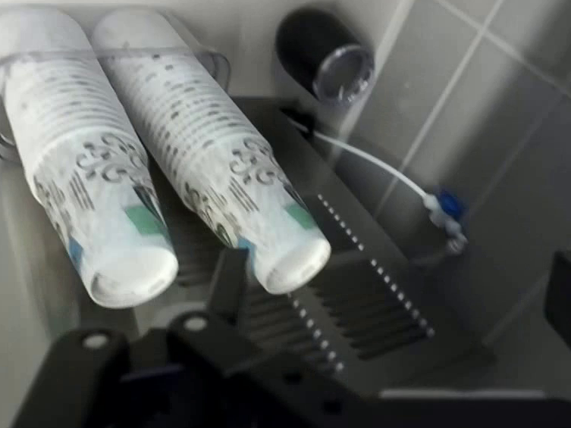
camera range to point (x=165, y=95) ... 48 cm
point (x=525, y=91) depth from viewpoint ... 54 cm
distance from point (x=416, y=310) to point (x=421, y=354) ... 5 cm
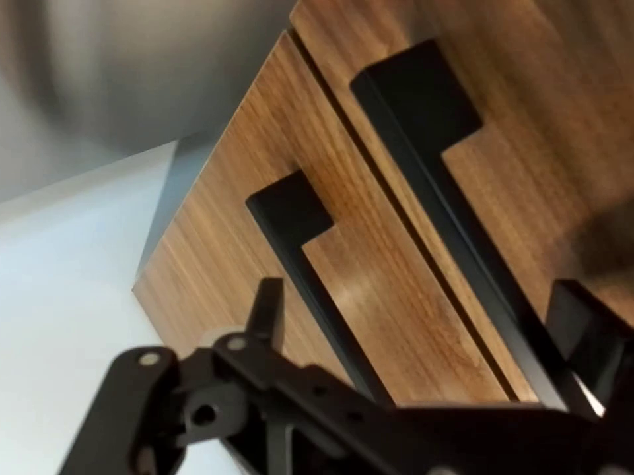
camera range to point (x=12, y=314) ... 68 cm
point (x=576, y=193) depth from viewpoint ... 15 cm
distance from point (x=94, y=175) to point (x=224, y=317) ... 45 cm
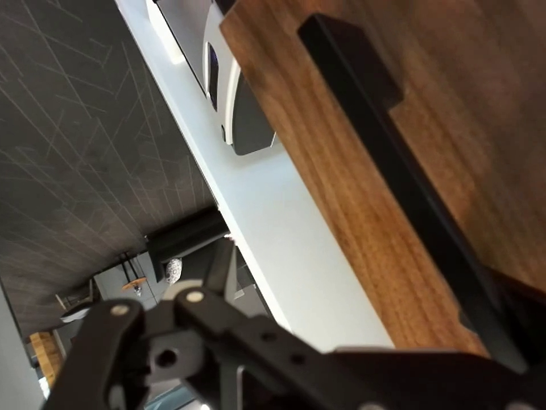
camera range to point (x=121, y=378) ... 9 cm
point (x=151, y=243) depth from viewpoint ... 583 cm
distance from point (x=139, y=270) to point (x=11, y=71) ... 433 cm
